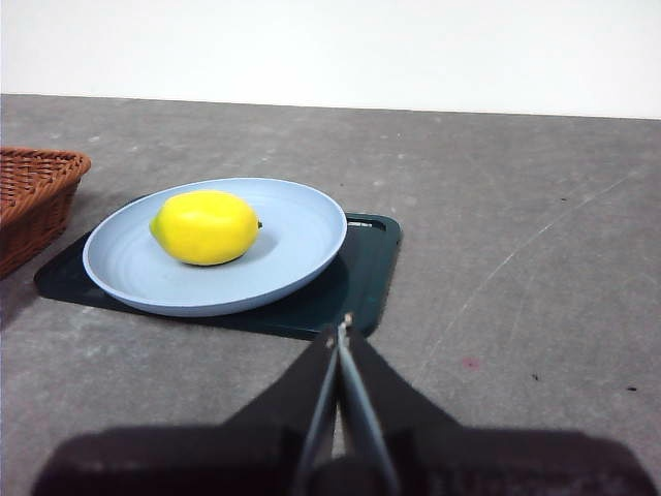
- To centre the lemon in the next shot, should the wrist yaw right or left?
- left
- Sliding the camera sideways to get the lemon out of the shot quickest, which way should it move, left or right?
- right
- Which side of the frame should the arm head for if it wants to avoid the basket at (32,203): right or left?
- right
